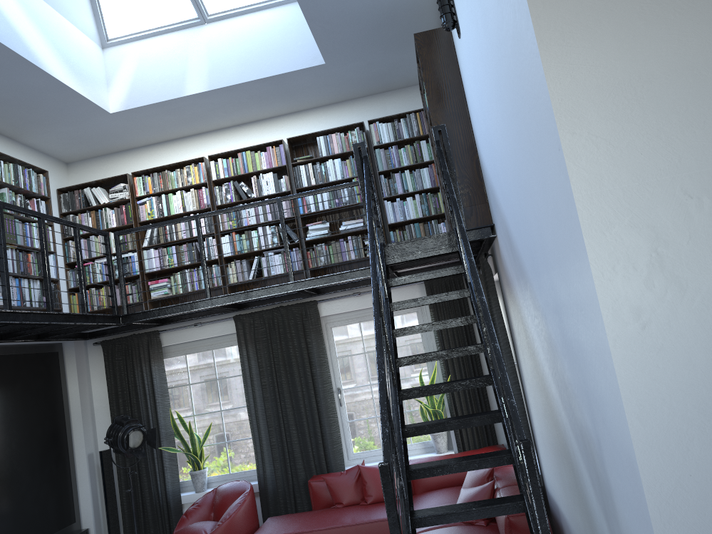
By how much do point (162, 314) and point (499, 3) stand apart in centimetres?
453

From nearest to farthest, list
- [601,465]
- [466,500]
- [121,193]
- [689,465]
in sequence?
[689,465]
[601,465]
[466,500]
[121,193]

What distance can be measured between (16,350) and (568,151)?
5840 millimetres

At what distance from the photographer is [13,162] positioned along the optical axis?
609cm

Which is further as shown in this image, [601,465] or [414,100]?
[414,100]

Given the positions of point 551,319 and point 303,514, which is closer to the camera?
point 551,319

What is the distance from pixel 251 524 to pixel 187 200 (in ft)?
11.1

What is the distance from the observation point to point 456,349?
12.2 ft

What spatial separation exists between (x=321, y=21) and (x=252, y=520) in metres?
4.59

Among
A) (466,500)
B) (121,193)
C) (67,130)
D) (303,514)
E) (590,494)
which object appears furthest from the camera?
(121,193)

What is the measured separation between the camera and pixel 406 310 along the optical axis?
685 cm

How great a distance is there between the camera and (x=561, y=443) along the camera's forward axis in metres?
3.52

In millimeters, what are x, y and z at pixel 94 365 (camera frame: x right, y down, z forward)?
(-2939, 1103, 7158)

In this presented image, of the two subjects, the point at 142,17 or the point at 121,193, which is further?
the point at 121,193

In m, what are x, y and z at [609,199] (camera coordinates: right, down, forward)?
(0.83, -0.22, 2.07)

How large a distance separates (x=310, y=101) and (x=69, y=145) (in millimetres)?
2698

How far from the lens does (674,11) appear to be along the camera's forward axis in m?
2.10

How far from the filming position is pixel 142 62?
6.29 metres

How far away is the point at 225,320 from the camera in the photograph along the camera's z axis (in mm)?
6922

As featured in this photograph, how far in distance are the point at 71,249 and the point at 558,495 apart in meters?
5.60

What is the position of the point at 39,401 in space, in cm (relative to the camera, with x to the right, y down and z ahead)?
(-317, 135, 639)

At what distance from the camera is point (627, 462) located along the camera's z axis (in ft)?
6.91

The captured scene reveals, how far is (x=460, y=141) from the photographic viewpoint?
479cm
